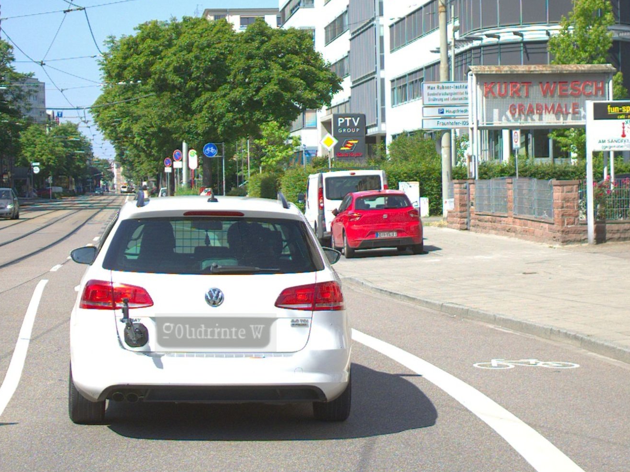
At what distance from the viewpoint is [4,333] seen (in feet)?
57.3

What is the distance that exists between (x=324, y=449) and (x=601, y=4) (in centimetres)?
5833

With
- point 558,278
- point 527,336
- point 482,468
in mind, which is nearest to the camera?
point 482,468

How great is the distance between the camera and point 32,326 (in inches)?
707

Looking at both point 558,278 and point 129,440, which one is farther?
point 558,278

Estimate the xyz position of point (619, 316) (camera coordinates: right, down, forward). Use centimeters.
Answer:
(325, 85, 1766)

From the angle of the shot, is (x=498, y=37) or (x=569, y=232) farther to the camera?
(x=498, y=37)

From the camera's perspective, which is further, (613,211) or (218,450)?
(613,211)

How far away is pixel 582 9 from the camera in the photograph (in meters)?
65.3

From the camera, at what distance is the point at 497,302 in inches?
800

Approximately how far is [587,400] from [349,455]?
300 centimetres

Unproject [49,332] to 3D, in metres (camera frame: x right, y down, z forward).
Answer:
(-2.83, 1.02, 17.50)

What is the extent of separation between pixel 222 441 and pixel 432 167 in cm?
5511

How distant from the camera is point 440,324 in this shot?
59.9ft

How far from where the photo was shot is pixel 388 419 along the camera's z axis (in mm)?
10771

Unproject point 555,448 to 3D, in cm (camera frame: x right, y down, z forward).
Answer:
(138, 121, 953)

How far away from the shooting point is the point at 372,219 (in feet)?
116

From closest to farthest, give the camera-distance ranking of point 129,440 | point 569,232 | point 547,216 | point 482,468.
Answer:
1. point 482,468
2. point 129,440
3. point 569,232
4. point 547,216

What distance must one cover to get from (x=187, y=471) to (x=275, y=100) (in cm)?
6476

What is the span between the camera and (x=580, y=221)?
34.1m

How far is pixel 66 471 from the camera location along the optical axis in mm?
8688

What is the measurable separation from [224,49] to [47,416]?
63.0 metres

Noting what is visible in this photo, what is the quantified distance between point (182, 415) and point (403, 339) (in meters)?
7.38
